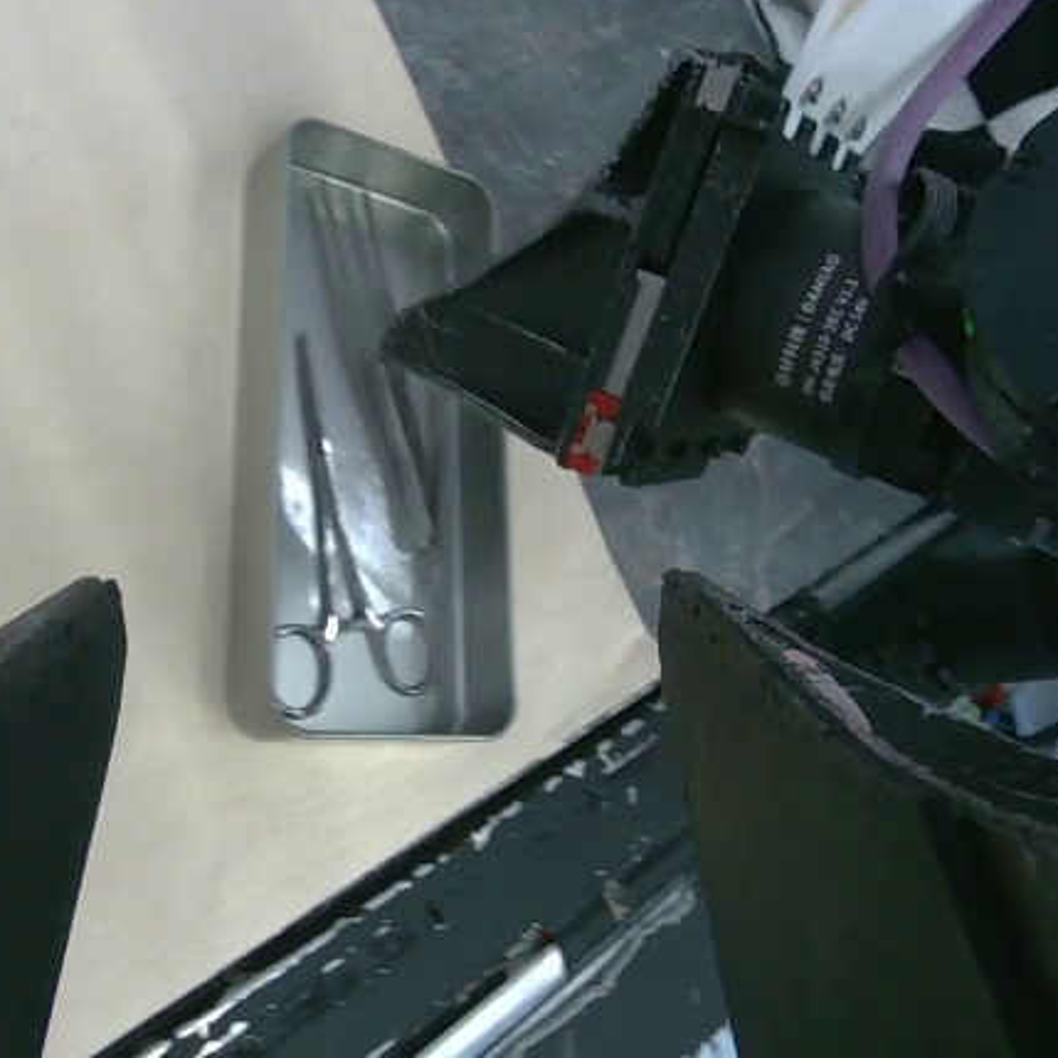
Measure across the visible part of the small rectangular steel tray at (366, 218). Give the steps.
Actual span ≈ 20.6 cm
Edge pixels: (373, 141), (373, 736)
Span in the image = 736 - 141 = 595 px
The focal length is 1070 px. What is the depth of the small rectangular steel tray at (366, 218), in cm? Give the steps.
Depth = focal length * actual span / span in the image = 1070 * 20.6 / 595 = 37.0 cm
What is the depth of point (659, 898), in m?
0.39
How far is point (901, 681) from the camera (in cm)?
49.2
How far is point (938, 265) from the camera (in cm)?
21.3
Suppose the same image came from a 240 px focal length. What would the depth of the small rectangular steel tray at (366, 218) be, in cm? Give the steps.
Depth = focal length * actual span / span in the image = 240 * 20.6 / 595 = 8.3 cm
